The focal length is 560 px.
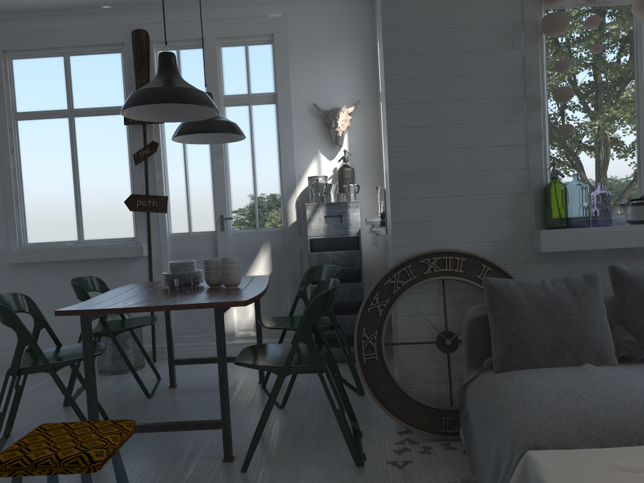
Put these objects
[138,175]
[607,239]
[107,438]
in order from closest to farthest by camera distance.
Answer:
[107,438], [607,239], [138,175]

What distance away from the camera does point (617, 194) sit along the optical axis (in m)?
3.54

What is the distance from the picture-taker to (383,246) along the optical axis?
4.25 meters

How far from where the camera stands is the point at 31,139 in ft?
19.5

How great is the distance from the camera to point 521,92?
11.3 ft

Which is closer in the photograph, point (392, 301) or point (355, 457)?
point (355, 457)

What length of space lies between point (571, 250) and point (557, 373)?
36.7 inches

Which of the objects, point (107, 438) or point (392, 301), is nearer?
point (107, 438)

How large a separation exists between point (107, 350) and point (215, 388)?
4.26 feet

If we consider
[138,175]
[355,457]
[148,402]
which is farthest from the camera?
[138,175]

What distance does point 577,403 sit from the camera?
234 cm

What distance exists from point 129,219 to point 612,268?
4675 mm

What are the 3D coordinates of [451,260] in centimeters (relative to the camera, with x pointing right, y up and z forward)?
(80, -5, 345)

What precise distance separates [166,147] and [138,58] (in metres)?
0.93

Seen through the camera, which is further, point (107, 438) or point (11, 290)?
point (11, 290)

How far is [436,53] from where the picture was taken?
11.3 ft

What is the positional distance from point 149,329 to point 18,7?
353 centimetres

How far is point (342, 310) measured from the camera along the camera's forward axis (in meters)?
5.50

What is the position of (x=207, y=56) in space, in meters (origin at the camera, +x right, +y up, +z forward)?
(-1.18, 2.02, 5.78)

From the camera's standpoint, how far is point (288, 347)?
350 centimetres

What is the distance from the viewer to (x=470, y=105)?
136 inches

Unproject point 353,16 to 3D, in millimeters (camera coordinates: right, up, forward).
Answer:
(327, 2420, 5744)

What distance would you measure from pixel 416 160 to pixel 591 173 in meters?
1.12
